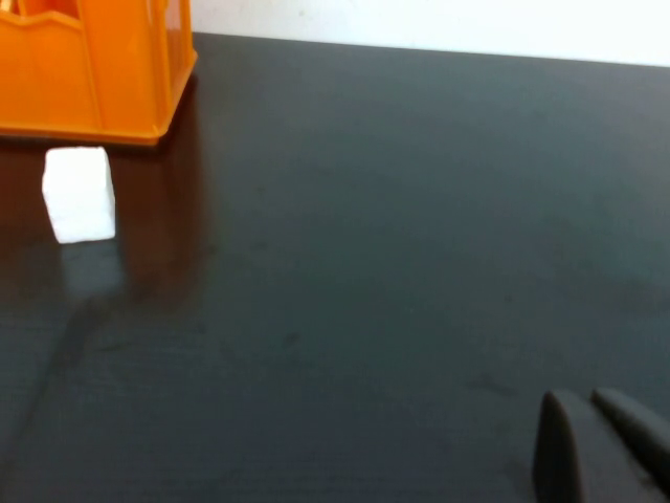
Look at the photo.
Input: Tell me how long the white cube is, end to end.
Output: 4.7 centimeters
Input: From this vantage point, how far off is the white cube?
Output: 30.3 centimeters
